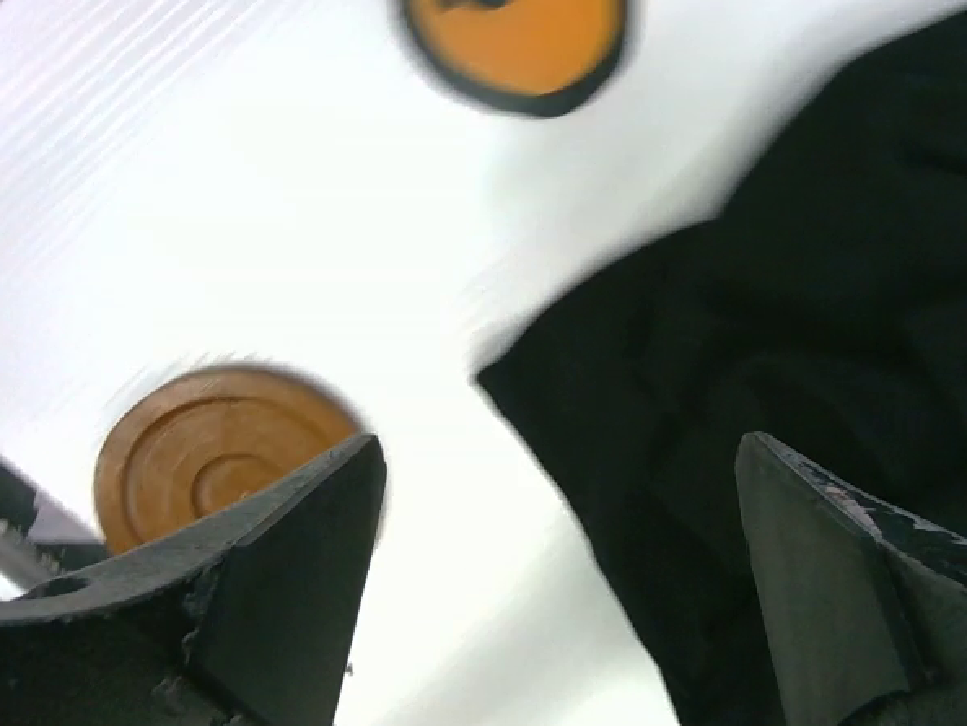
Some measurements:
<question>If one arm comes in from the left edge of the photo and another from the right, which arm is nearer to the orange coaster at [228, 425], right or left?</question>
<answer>left</answer>
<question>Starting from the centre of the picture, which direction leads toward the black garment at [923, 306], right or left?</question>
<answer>right</answer>
